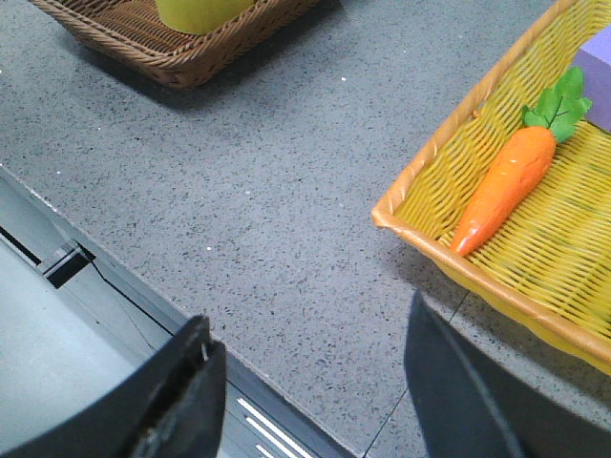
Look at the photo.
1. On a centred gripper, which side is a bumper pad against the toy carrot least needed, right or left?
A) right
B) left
B) left
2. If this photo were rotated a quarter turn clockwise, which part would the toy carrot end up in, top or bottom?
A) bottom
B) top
A) bottom
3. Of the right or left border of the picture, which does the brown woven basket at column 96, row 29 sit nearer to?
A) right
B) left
B) left
